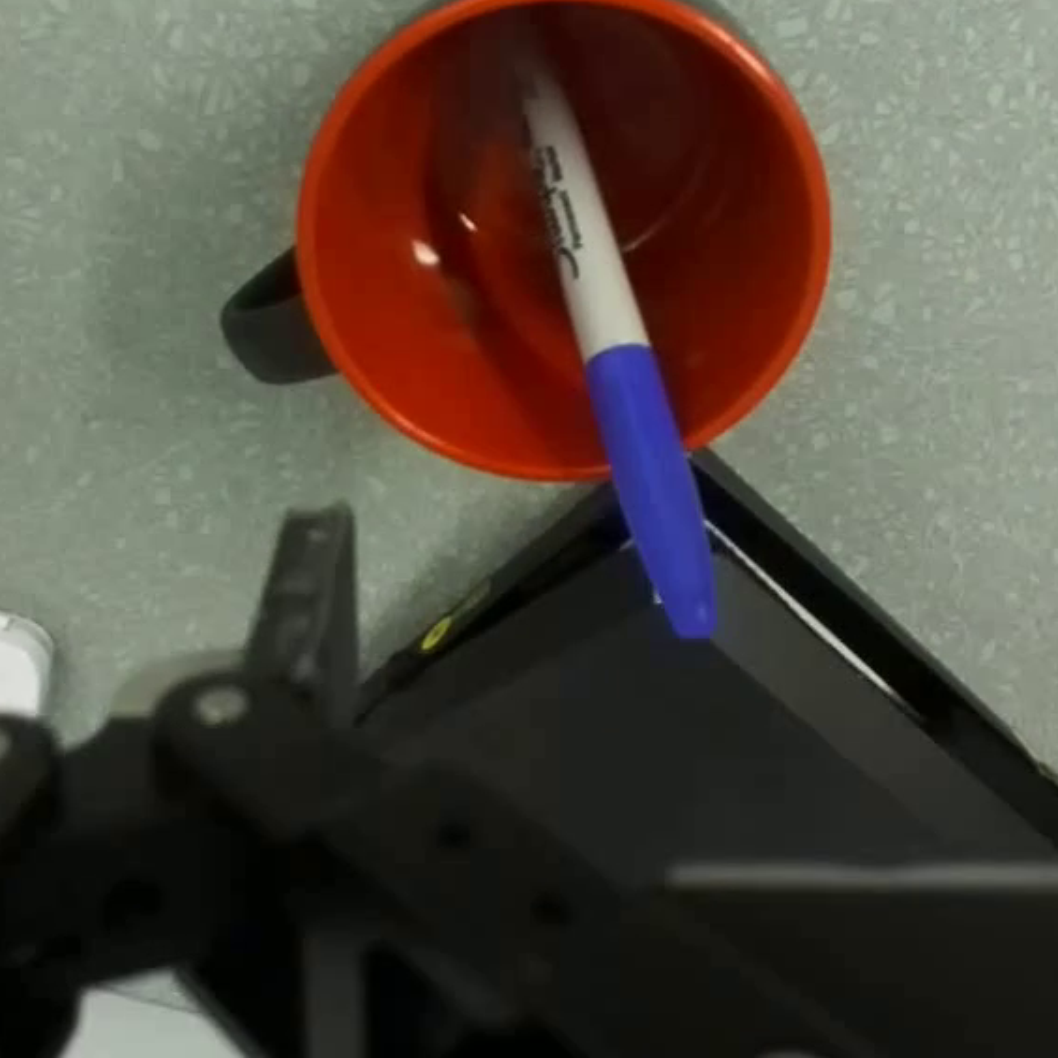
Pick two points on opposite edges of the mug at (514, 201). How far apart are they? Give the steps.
Physical size ~ 8.7 cm
Opposite edges: (332, 105), (796, 350)
Size in the image = sqrt((796 - 332)**2 + (350 - 105)**2) = 525 px
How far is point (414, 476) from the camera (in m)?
0.350
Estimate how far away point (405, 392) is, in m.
0.250
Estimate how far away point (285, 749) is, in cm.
11.0
